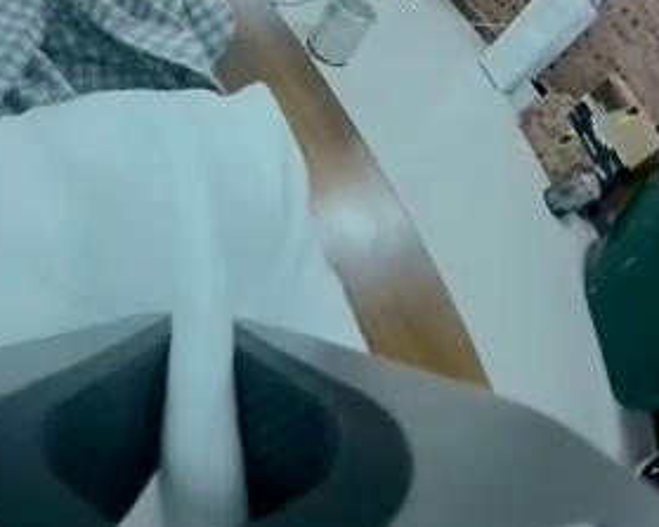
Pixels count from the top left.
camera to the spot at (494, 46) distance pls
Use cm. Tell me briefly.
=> 218 cm, roughly.
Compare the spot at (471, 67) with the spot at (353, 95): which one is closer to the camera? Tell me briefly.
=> Going with the spot at (353, 95).
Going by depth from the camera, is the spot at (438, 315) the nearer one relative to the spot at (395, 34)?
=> yes
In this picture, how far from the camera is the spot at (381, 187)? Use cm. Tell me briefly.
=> Somewhere near 42 cm.
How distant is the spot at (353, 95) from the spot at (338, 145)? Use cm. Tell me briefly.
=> Looks like 129 cm.
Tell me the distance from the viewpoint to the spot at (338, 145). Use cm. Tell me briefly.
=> The depth is 42 cm.
